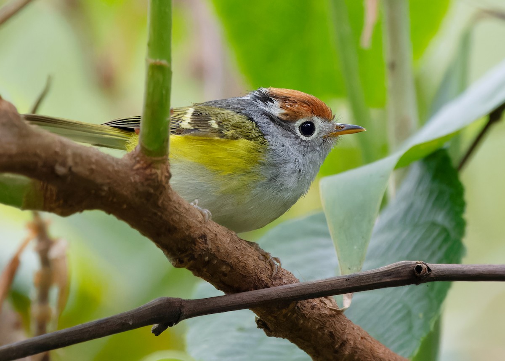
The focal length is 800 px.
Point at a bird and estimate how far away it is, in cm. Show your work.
Pixel: (233, 151)
Edges: (23, 115), (362, 130)
Span in the image = sqrt((362 - 23)^2 + (130 - 115)^2) = 339 px
Physical span: about 9.3 cm
Distance = focal length * physical span / span in the image = 800 * 9.3 / 339 = 21.9 cm
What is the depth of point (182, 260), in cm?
15.3
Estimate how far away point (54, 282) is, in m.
0.211
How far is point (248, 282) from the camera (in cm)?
16.3
